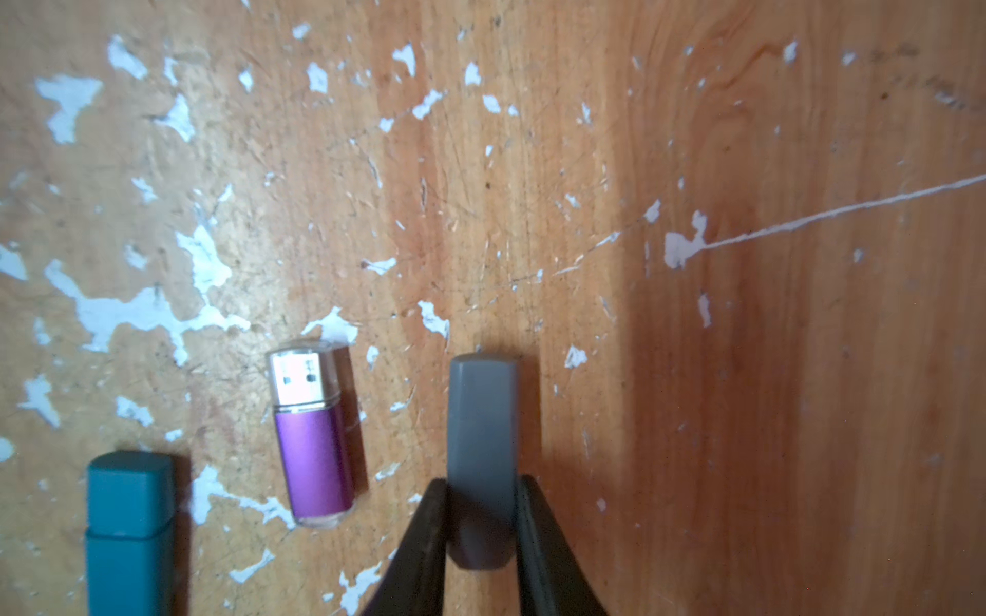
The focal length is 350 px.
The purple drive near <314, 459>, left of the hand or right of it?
left
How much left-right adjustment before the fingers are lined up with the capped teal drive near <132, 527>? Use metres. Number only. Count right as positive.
-0.099
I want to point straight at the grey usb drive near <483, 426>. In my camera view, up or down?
up
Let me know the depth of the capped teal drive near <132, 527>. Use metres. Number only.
0.097
